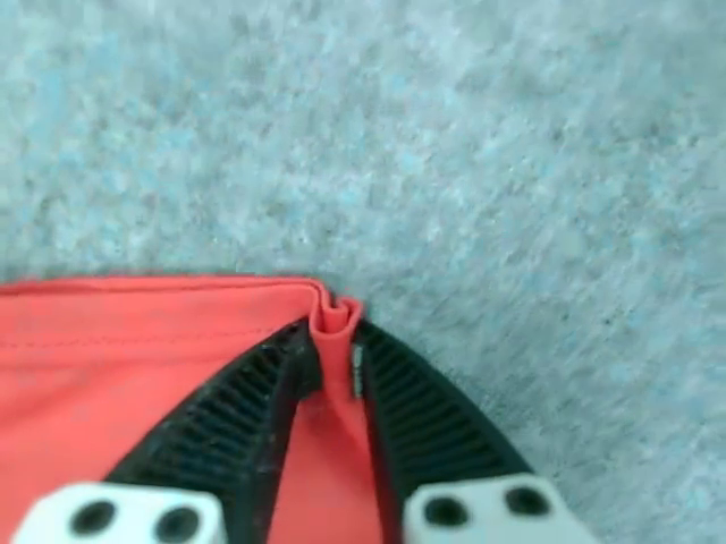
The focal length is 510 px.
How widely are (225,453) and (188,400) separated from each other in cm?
1.6

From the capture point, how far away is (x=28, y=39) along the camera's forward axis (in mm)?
110

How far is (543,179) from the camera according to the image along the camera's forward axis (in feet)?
0.390

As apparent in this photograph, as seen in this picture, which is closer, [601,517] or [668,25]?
[668,25]

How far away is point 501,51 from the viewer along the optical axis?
0.110 metres

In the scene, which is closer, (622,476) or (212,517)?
(212,517)

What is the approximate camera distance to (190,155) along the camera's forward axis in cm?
11.8

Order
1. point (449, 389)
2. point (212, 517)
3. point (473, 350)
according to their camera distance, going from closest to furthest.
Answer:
point (212, 517)
point (449, 389)
point (473, 350)

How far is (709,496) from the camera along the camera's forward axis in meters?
0.151

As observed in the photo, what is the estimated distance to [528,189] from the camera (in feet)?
0.392

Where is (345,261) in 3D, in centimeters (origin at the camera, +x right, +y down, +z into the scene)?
(-0.3, -0.1, 12.4)

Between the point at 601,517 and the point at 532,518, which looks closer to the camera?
the point at 532,518

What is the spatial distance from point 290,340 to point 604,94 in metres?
0.089

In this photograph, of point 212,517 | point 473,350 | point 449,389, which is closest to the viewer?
point 212,517

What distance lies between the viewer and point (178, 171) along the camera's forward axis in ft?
0.389

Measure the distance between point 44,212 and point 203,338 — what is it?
47mm

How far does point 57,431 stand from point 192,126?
8.0 cm

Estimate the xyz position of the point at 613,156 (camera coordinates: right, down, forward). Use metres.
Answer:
(0.059, -0.025, 0.119)

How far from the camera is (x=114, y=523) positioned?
7.1 cm

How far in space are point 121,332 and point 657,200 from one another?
0.425ft

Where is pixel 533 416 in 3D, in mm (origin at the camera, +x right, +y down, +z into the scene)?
(47, 41, 138)

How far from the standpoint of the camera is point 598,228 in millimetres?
123

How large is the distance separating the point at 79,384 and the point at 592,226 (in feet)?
0.418
